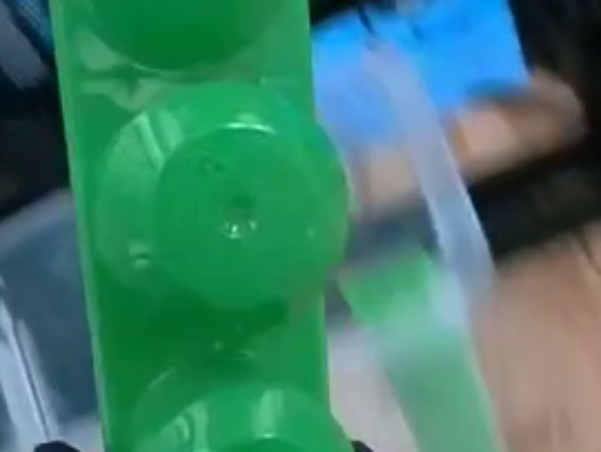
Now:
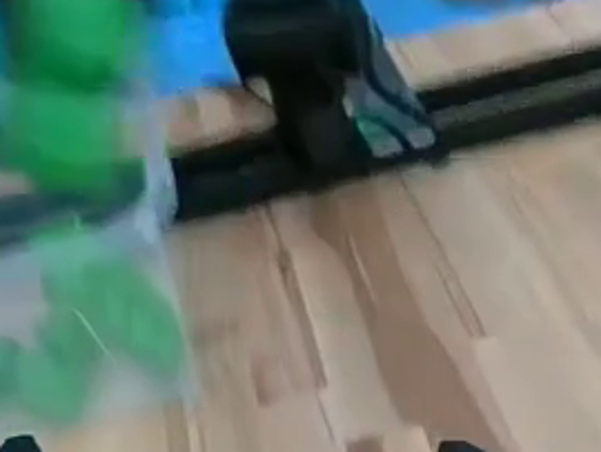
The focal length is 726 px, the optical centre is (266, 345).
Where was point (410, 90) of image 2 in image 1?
out of view
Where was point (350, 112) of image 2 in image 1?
out of view
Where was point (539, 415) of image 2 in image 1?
out of view
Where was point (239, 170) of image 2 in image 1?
[531, 194]
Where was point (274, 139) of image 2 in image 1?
[585, 148]
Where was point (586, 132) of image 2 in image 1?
out of view
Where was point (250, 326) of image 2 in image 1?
[587, 416]
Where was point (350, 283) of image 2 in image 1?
out of view
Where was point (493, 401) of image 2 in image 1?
out of view
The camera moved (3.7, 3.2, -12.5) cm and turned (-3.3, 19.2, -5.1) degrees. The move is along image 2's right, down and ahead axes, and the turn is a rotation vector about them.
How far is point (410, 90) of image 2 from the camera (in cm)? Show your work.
In image 1: out of view, so can't triangulate
Depth: about 57.0 cm
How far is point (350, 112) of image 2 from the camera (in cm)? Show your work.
In image 1: out of view, so can't triangulate
Depth: about 54.0 cm
